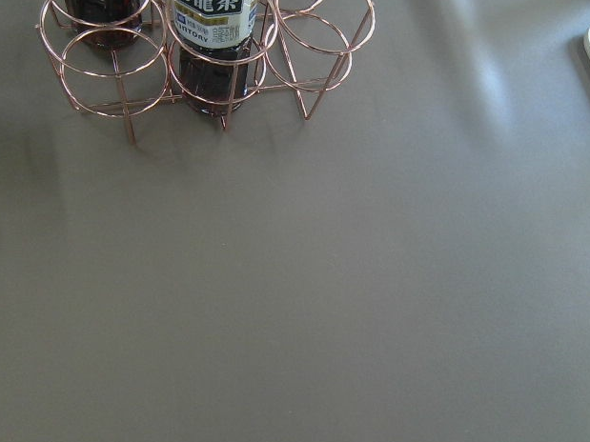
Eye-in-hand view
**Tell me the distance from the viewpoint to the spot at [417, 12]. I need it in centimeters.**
54.6 cm

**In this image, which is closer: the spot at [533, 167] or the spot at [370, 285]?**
the spot at [370, 285]

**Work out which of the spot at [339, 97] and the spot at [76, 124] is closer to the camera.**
the spot at [76, 124]

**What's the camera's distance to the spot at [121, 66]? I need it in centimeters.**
43.7 cm

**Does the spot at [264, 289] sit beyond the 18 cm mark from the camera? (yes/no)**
yes

